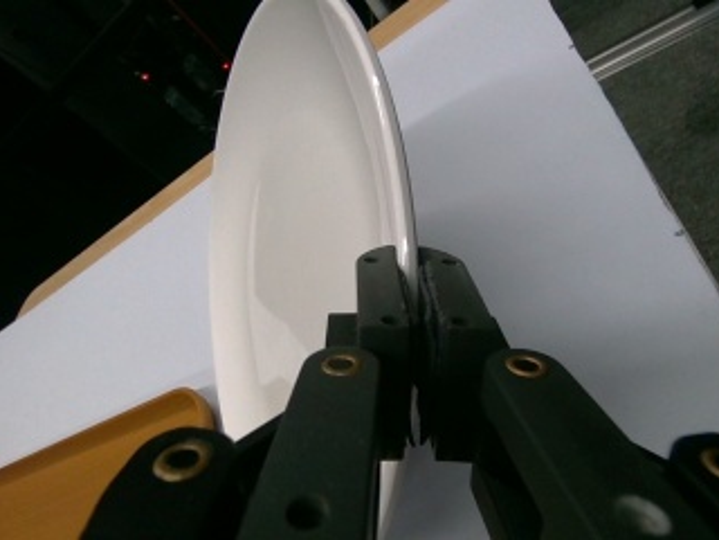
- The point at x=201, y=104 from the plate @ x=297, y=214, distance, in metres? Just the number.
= 1.821
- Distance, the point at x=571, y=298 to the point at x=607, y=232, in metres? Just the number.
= 0.028
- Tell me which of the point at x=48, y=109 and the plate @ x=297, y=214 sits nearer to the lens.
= plate @ x=297, y=214
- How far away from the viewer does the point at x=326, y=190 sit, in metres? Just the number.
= 0.198
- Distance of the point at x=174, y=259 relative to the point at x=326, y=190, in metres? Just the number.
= 0.256
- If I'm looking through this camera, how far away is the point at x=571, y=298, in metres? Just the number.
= 0.171
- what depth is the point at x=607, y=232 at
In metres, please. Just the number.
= 0.176
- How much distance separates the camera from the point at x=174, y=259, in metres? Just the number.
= 0.410
